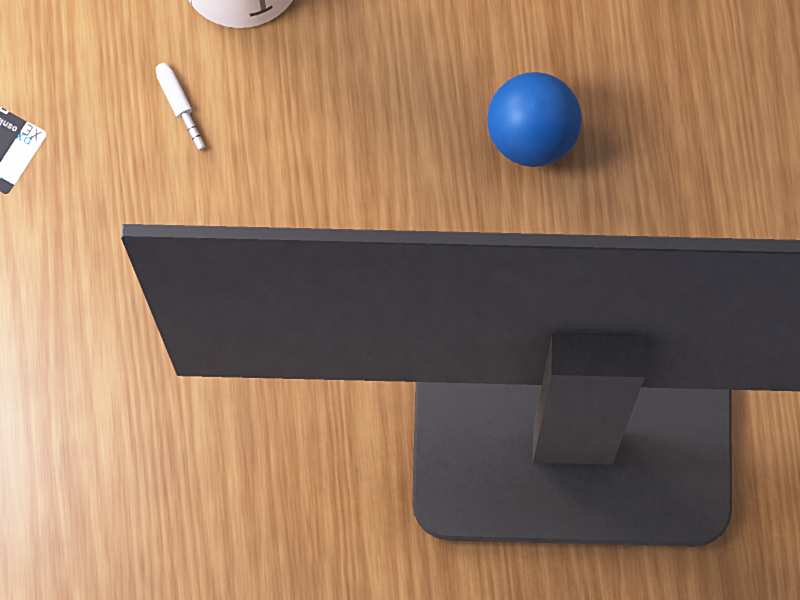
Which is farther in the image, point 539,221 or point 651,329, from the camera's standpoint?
point 539,221

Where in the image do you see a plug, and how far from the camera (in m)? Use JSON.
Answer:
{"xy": [178, 102], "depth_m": 1.866}

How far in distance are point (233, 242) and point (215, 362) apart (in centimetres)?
28.2

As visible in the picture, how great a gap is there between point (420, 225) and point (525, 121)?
11.2cm

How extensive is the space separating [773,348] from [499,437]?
288mm

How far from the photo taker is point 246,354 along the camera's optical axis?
1.625 m

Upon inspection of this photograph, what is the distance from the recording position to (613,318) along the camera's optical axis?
1.512 metres

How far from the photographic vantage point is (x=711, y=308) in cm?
148.3

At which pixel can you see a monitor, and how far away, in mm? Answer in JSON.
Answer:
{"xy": [506, 333], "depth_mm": 1554}

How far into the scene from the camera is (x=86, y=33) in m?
1.893

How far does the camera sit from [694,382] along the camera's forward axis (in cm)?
166.6

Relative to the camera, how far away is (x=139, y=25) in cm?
189.5

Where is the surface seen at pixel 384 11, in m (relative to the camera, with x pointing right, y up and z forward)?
(-0.011, 0.210, 1.896)

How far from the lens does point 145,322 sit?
1.838 metres

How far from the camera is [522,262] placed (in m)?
1.399

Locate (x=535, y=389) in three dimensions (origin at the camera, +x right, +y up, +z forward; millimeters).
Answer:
(94, -62, 1814)

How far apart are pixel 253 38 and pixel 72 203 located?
0.585ft

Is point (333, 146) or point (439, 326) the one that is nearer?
point (439, 326)
